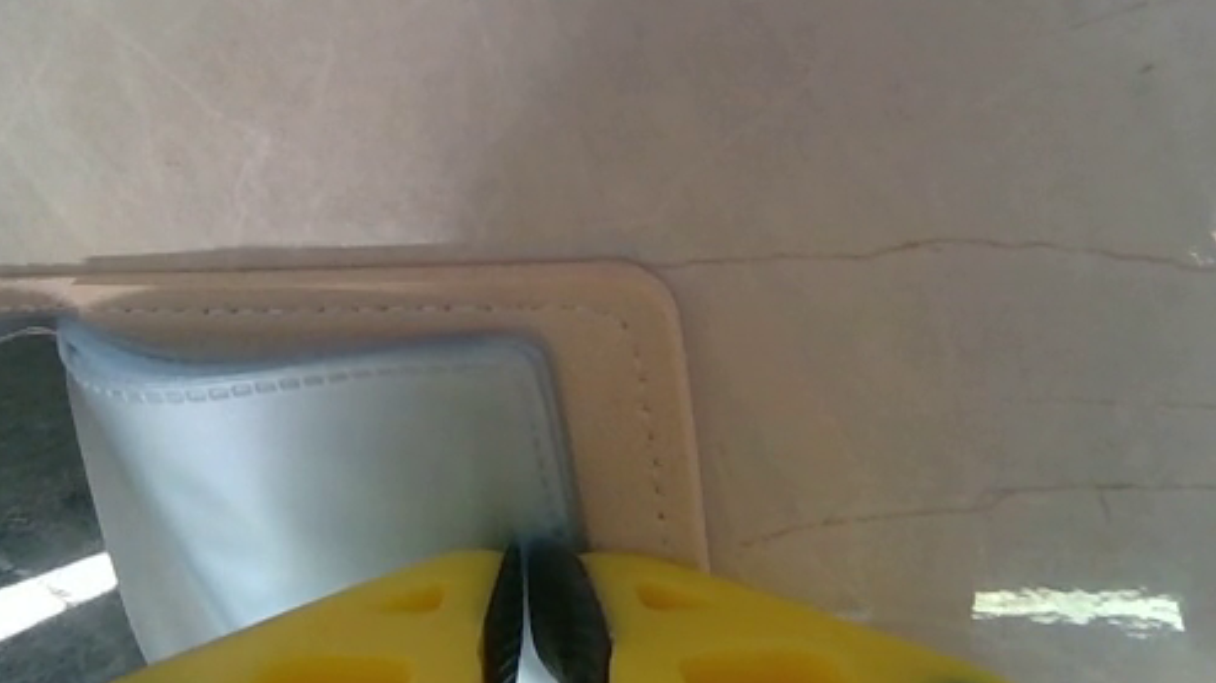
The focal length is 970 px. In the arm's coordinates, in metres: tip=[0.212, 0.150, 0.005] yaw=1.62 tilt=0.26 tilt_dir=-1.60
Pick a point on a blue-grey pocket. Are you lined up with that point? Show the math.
Blue-grey pocket: at (318, 470)
Going straight down, the gripper lands at: (541, 591)
Error right in the picture ≈ -0.021 m
Error up in the picture ≈ 0.012 m
Picture right, in the arm's axes = (cos(yaw), sin(yaw)) = (cos(1.62), sin(1.62)) = (-0.049, 0.999)
Picture up, in the arm's axes = (-sin(yaw), cos(yaw)) = (-0.999, -0.049)
Move = error right × picture right + error up × picture up = -0.021 × (-0.049, 0.999) + 0.012 × (-0.999, -0.049) = (-0.011, -0.022) m
New position = tip + move = (0.212, 0.150) + (-0.011, -0.022) = (0.201, 0.128) m
Distance to move = √((-0.011)² + (-0.022)²) = 0.025 m
Lined up (within 0.02 m)? 0.025 ≥ 0.02, so no
